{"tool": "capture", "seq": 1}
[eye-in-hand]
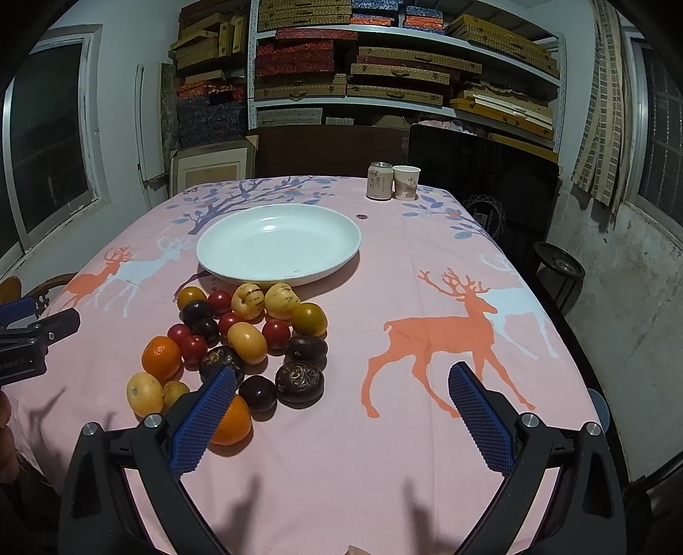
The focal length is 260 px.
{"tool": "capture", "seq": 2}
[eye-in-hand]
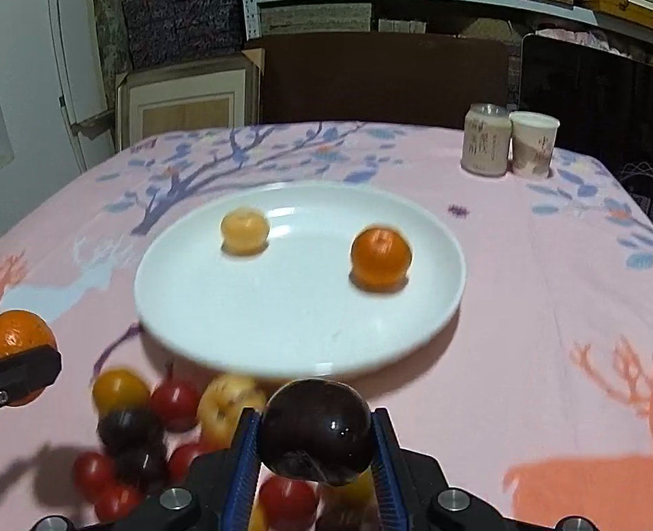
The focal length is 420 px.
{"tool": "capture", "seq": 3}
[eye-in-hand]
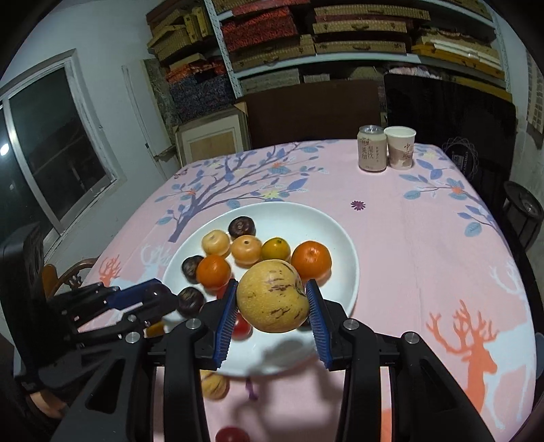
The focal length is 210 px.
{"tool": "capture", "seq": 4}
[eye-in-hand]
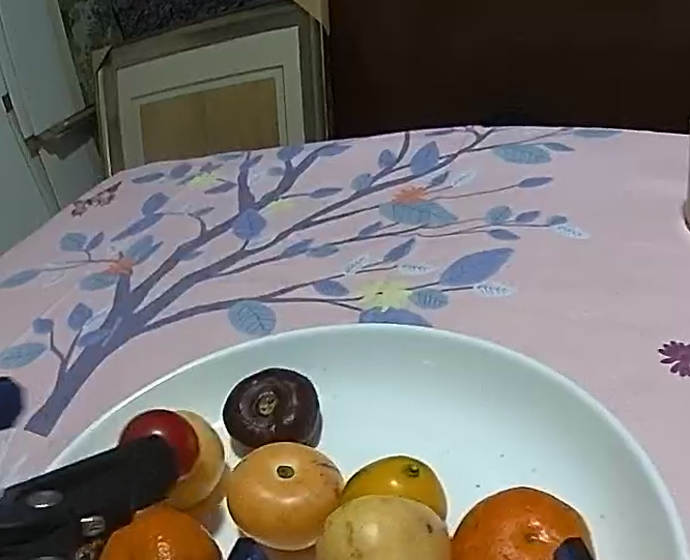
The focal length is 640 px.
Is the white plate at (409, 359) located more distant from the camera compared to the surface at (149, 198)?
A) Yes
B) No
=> B)
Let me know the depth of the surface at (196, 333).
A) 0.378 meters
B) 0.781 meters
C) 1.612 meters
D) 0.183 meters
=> A)
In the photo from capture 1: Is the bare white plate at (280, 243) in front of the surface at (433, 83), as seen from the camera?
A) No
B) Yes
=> B)
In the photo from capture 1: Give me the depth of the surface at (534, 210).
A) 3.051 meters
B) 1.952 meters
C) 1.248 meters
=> C)
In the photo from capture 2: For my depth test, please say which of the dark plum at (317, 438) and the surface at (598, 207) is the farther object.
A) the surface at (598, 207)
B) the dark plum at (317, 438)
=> A)
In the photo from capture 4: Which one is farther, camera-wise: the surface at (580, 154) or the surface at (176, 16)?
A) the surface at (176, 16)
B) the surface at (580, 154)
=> A)
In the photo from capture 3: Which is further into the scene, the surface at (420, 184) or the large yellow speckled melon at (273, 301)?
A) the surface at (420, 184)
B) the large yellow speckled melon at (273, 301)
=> A)
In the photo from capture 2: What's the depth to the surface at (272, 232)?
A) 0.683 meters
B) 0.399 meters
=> B)
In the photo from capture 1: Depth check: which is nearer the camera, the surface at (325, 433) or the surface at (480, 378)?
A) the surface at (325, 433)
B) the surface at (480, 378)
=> A)
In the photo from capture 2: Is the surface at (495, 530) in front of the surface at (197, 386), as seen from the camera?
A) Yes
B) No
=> A)
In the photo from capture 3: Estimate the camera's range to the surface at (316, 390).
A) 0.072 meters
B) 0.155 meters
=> B)
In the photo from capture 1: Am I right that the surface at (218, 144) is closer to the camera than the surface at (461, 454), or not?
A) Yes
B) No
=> B)
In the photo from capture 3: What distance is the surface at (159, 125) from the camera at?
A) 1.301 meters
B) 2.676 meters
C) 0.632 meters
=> A)
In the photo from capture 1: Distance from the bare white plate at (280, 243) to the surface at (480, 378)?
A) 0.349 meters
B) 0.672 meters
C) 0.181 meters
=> A)
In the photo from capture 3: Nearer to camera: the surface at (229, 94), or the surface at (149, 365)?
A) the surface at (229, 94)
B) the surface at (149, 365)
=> B)
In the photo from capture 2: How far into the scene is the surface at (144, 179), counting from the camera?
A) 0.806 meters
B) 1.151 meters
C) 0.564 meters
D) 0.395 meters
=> C)
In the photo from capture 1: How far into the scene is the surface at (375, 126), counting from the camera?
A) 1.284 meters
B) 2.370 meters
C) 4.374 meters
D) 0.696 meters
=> A)
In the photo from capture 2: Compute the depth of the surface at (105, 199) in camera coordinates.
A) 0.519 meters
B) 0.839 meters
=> A)
